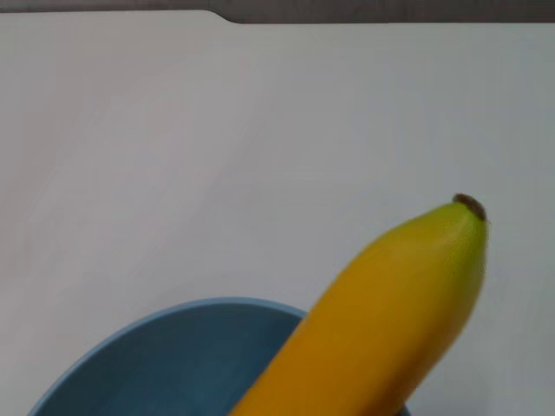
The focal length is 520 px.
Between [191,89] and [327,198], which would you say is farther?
[191,89]

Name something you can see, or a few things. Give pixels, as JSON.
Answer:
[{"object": "bowl", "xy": [173, 365]}, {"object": "banana", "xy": [391, 311]}]

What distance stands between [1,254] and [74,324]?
0.349 feet

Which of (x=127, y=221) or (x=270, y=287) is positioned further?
(x=127, y=221)

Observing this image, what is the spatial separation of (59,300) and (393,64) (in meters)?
0.311

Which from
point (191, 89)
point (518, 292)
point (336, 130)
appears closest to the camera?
point (518, 292)

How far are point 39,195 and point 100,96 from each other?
4.90 inches

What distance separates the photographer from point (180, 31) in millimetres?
552

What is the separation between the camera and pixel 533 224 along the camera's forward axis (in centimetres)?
31.0

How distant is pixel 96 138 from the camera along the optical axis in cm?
46.7

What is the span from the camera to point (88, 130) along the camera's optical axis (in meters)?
0.478

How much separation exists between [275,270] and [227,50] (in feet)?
0.871

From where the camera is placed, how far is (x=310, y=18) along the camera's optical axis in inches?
20.48

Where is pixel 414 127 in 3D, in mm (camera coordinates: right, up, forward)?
(95, 59, 383)

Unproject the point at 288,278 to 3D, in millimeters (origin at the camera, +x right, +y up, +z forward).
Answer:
(3, -43, 325)

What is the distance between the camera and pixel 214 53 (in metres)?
0.511

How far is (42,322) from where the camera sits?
349 millimetres

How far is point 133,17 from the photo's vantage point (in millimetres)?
595
